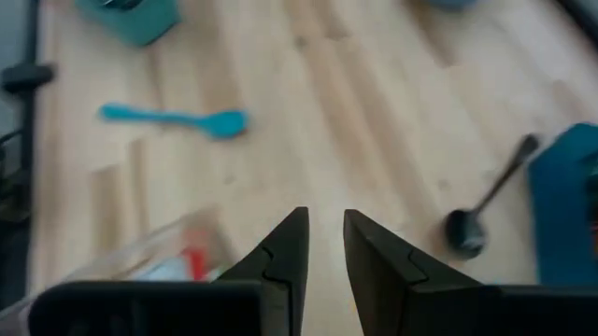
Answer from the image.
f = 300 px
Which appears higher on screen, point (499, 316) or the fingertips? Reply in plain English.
The fingertips are higher in the picture.
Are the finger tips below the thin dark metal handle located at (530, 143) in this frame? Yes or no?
Yes.
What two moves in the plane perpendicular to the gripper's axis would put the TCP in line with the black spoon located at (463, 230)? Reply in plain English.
Aligning the claw with the black spoon located at (463, 230) in the gripper's frame takes 0.147 meters to the right and 0.100 meters down.
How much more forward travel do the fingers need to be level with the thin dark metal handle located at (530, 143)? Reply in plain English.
Depth-wise, along the approach, the thin dark metal handle located at (530, 143) lies in front of the fingers by 0.253 meters.
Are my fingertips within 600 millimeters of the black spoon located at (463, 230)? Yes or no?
yes
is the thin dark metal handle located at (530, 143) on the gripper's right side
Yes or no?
yes
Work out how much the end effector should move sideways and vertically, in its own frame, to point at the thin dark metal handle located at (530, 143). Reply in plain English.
The alignment correction needed for the thin dark metal handle located at (530, 143) in the end effector's frame is 0.265 meters to the right and 0.041 meters down.
